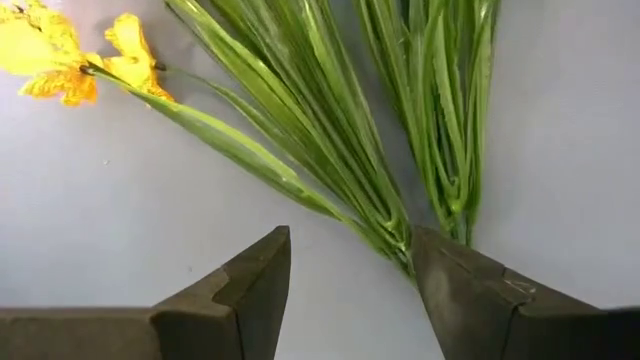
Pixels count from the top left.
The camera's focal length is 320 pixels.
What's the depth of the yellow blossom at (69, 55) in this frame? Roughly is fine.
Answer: 13 cm
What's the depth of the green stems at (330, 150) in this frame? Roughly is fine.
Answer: 11 cm
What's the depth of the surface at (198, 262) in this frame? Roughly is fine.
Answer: 15 cm
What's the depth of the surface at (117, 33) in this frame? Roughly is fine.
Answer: 13 cm
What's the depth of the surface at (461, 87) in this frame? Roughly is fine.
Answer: 11 cm
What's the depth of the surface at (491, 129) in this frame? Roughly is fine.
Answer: 11 cm
